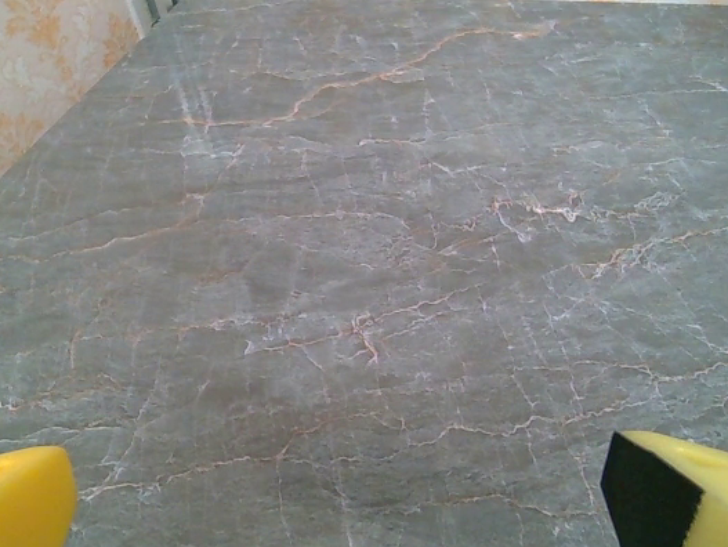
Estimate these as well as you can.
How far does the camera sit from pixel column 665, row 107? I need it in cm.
29.3 centimeters

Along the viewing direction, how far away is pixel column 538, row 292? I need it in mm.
218 millimeters

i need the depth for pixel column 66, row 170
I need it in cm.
28.8 centimeters

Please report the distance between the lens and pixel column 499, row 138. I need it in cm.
28.3 centimeters

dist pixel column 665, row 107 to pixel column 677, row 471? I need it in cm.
27.0 centimeters

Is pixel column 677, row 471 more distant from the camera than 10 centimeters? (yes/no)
no

